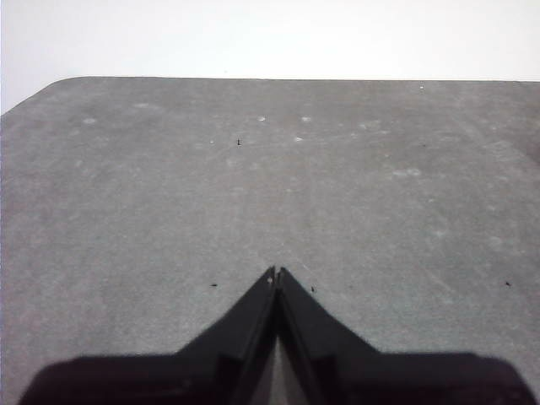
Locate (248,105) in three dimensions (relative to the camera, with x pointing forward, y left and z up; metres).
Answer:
(0.589, 0.043, 0.151)

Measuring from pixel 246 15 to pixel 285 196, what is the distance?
40.5cm

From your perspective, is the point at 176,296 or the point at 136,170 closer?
the point at 176,296

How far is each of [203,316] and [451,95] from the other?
0.573m

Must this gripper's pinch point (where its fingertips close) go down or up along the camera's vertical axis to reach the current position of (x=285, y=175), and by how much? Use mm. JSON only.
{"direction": "up", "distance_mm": 57}

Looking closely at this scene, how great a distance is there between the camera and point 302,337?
0.085 meters

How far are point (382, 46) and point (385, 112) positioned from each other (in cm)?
17.4

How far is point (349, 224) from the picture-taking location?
0.343m

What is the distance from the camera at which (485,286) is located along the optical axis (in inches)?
11.17

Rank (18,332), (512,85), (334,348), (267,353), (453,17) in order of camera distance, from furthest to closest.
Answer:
1. (512,85)
2. (453,17)
3. (18,332)
4. (267,353)
5. (334,348)

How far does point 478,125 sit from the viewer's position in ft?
1.761

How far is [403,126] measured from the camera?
0.532 m

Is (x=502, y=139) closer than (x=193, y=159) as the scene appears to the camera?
No

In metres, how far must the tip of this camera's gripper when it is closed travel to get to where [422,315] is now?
0.169

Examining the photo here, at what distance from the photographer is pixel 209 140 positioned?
48.1cm

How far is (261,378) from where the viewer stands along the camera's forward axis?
0.328 ft

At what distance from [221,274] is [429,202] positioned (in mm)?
218

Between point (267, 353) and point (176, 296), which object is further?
point (176, 296)

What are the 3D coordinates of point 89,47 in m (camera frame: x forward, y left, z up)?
(0.663, 0.322, 0.268)

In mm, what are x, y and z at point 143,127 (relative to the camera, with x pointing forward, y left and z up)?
(509, 177, 100)

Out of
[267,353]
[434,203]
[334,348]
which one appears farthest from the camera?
[434,203]

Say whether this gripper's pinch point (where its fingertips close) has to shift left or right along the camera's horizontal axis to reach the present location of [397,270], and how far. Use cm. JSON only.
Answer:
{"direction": "right", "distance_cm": 9.4}

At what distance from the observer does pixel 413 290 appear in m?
0.279

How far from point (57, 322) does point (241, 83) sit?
0.523 m

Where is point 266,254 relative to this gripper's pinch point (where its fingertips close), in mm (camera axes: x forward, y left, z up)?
(175, 8, -14)

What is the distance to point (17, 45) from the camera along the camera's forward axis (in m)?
0.656

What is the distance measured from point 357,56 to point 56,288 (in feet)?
1.967
